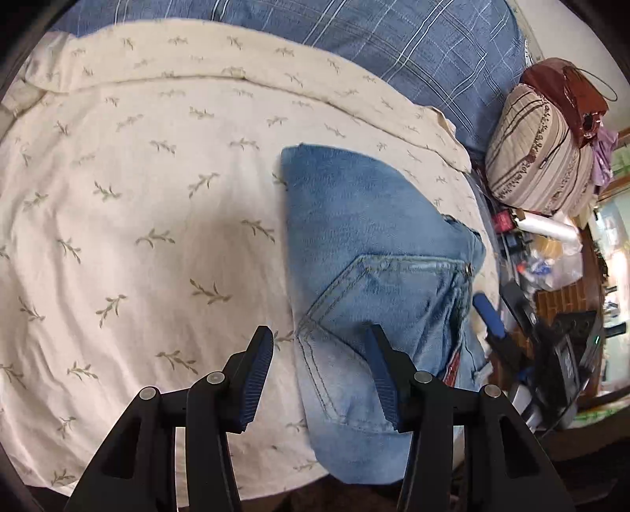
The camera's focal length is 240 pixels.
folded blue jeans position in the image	(370, 252)
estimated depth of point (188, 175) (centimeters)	14.5
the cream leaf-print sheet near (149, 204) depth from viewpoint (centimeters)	12.7
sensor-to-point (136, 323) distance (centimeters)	10.9
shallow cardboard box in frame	No
